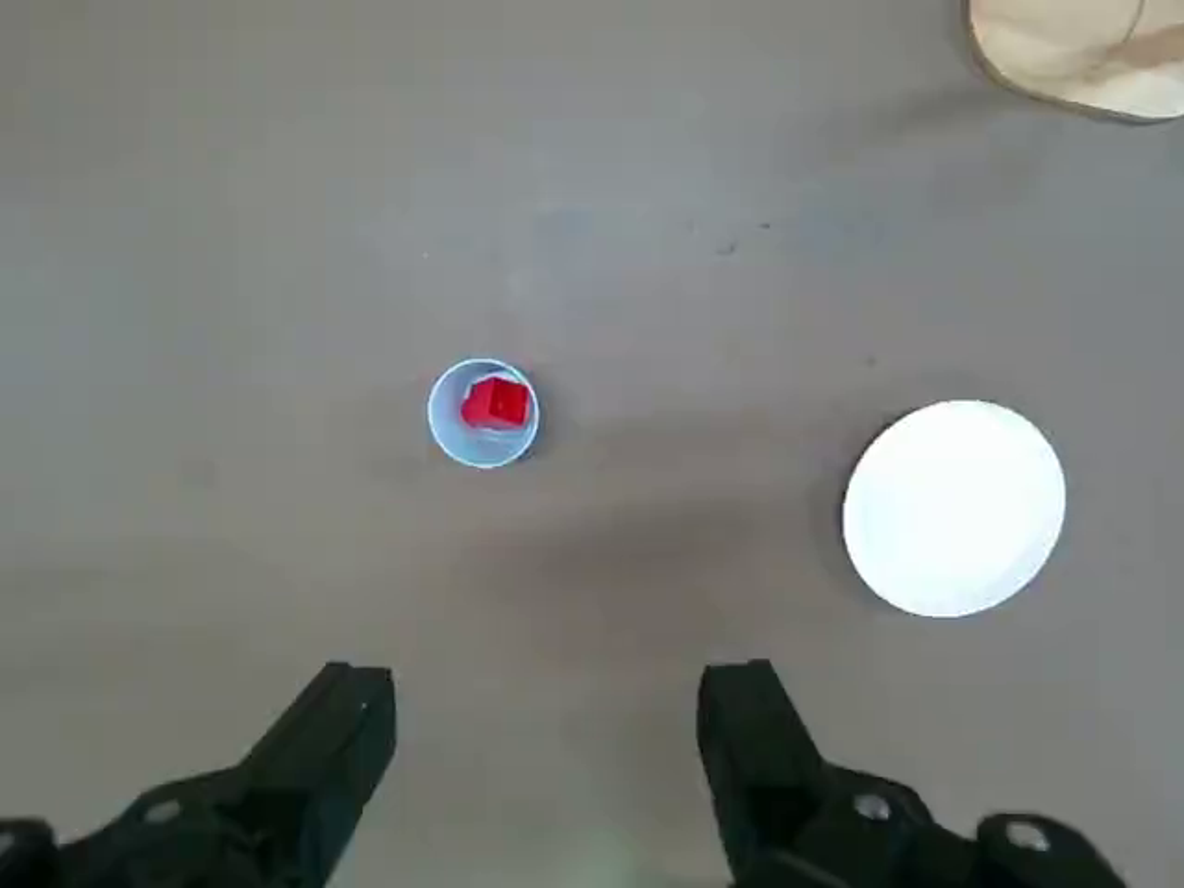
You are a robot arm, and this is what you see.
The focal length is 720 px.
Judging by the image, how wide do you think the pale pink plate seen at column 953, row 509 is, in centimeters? 18.7
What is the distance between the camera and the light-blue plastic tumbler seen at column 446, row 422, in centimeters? 53.0
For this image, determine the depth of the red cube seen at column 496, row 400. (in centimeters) 53.7
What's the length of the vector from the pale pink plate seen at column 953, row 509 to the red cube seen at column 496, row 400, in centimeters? 38.3
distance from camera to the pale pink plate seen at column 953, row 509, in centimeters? 58.9
